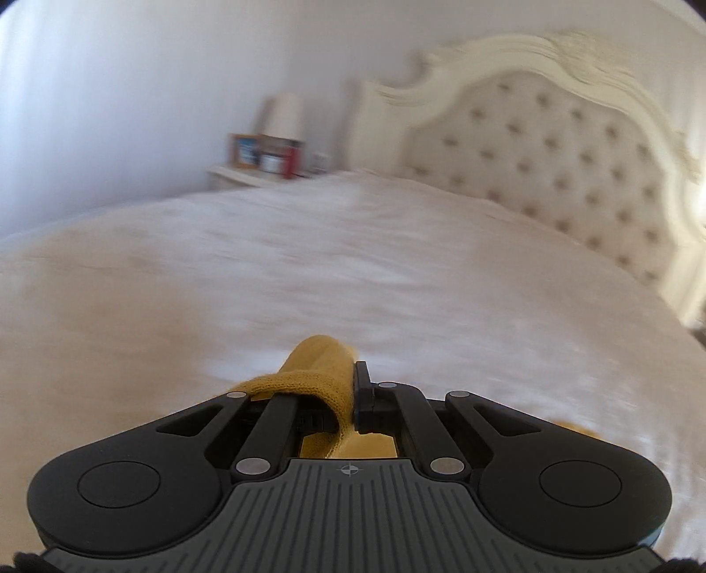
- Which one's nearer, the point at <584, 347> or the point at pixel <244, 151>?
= point at <584, 347>
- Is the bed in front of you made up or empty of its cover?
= Made up, with a cover
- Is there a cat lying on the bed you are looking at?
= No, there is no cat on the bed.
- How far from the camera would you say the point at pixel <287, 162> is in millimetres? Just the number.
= 1342
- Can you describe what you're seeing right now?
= I see a bed with a pale, shiny cover and an ornate cream headboard with a tufted panel, a small bedside table with a few items in the background, and a mustard-yellow cloth at my black gripper.
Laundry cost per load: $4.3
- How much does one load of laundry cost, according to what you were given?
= One load of laundry costs $4.3.
